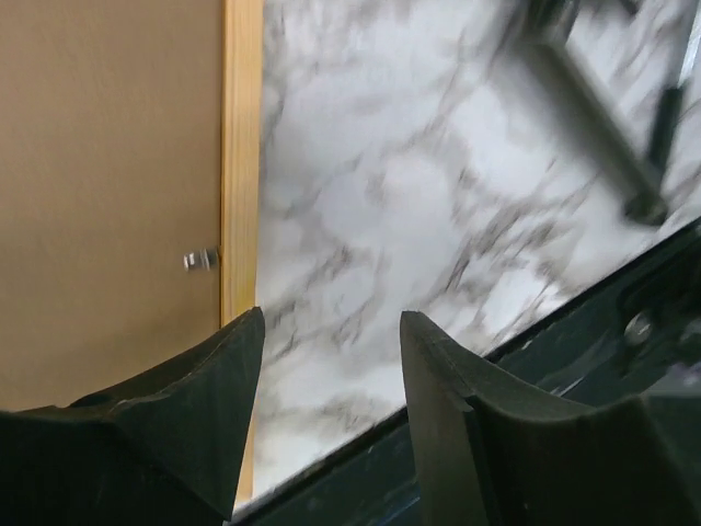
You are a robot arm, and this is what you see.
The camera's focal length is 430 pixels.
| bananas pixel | not visible |
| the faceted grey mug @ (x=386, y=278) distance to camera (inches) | no faceted grey mug in view |
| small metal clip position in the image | (x=200, y=260) |
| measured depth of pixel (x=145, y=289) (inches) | 7.4 |
